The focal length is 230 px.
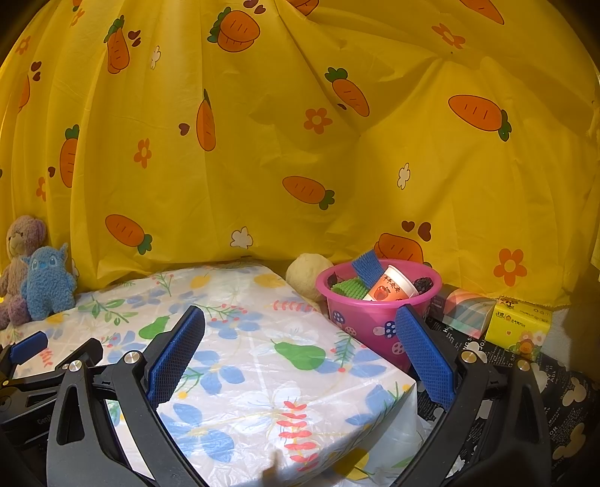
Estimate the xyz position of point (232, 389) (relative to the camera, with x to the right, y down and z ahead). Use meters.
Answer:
(-0.088, 0.192, 0.258)

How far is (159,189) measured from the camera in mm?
517

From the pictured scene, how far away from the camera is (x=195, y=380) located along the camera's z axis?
26.7cm

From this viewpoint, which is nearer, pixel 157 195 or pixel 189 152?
pixel 189 152

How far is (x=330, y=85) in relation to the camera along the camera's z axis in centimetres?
53.2

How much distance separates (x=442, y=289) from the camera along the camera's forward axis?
471mm

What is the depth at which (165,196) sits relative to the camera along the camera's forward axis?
52.2 centimetres

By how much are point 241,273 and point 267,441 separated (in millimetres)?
447

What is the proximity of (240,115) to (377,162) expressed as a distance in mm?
429

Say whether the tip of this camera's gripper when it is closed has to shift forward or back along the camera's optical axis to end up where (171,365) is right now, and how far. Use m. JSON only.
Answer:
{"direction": "back", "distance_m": 0.058}

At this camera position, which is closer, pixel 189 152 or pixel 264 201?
pixel 189 152

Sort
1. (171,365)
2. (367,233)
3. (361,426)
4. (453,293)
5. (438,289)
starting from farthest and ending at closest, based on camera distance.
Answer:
1. (367,233)
2. (453,293)
3. (438,289)
4. (361,426)
5. (171,365)

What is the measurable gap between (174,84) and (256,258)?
557 mm

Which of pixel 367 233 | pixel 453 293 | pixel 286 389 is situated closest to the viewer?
pixel 286 389

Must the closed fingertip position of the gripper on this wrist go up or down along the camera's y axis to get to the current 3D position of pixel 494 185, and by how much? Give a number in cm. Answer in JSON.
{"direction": "up", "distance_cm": 16.2}

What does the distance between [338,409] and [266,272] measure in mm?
434

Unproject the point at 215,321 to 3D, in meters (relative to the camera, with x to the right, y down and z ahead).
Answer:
(-0.163, 0.149, 0.419)

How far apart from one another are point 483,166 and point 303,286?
0.53 meters

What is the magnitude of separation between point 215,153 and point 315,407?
1.803ft

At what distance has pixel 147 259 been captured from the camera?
58.4 cm

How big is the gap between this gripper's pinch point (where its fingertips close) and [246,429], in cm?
19.4

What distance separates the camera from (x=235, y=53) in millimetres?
490

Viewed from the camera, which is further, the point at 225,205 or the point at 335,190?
the point at 335,190

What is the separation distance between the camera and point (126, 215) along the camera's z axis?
0.53m

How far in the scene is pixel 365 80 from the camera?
1.519ft

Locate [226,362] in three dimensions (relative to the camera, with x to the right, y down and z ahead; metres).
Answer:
(-0.109, 0.179, 0.310)

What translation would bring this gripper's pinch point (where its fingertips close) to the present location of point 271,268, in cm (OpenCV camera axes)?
(-8.4, 3.6, 58.7)
